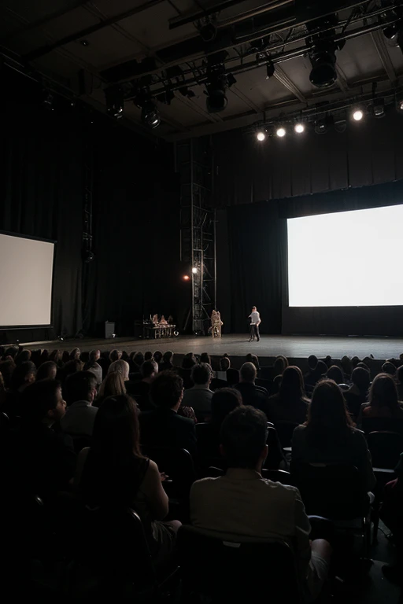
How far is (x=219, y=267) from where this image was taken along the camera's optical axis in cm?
1611

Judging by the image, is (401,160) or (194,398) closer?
(194,398)

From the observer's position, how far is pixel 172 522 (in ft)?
6.71

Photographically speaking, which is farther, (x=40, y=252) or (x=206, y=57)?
(x=40, y=252)

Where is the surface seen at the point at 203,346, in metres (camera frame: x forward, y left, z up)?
(10.45, -0.05, -1.07)

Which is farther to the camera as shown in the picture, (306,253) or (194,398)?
(306,253)

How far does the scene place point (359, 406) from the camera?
12.5 feet

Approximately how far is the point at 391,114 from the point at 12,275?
1084 centimetres

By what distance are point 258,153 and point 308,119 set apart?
230 cm

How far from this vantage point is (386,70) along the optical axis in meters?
10.9

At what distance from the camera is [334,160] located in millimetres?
12859

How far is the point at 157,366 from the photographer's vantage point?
185 inches

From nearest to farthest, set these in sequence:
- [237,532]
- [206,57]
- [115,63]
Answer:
[237,532]
[206,57]
[115,63]

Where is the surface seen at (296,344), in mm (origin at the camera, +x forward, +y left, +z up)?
(10500, -2290, -1036)

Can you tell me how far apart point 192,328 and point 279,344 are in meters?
4.79

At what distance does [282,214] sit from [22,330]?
8.99 metres

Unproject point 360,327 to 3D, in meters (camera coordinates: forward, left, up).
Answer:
(13.51, -4.95, -0.79)

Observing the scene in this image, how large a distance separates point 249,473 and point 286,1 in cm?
868

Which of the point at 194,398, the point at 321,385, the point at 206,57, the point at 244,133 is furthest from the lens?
the point at 244,133

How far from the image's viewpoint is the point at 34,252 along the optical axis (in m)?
11.5

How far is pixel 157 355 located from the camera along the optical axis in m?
6.46

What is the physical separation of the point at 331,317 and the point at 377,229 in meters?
3.10

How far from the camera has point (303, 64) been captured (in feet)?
35.7
